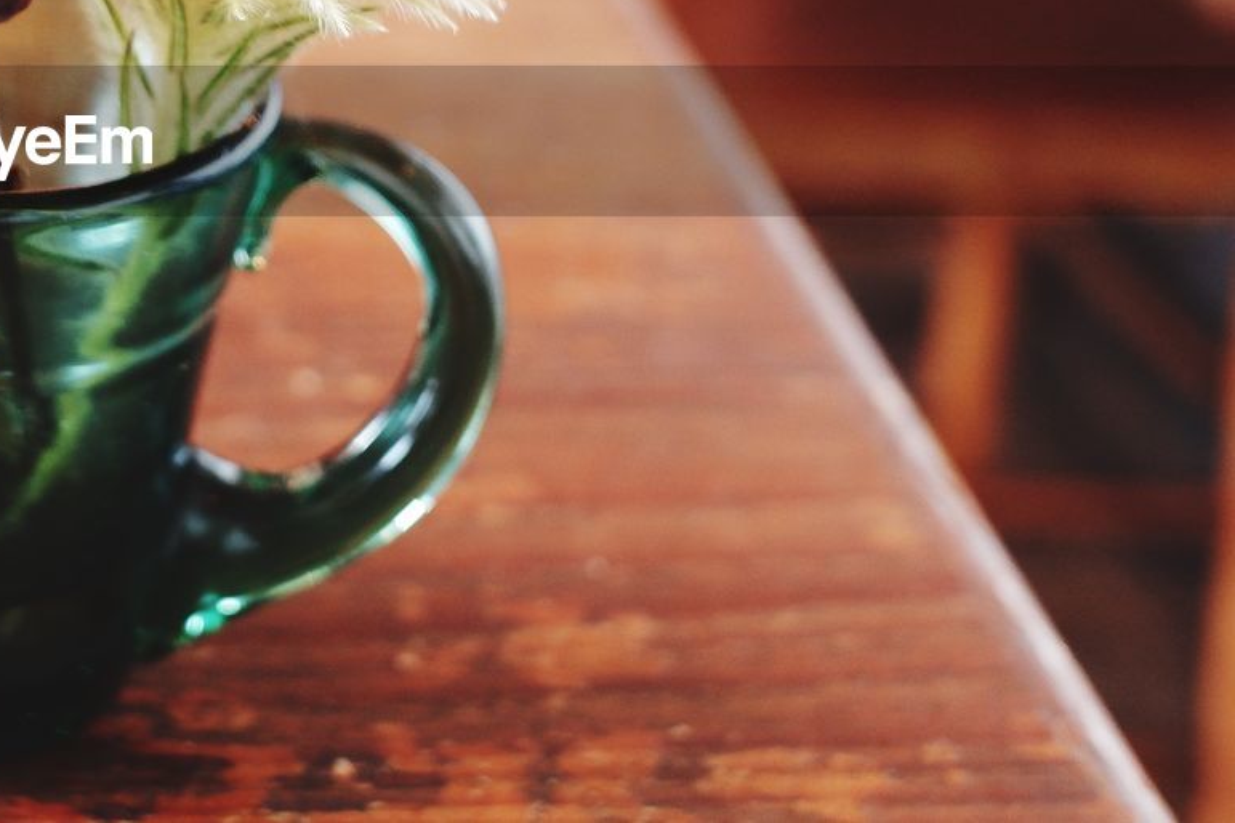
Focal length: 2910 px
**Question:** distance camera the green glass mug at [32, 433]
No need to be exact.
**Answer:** Maybe 40 cm.

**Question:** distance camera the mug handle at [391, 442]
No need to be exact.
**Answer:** Maybe 44 cm.

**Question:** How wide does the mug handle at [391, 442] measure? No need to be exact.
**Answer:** Somewhere near 4 cm.

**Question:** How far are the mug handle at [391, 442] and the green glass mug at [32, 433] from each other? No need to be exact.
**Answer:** Close to 6 cm.

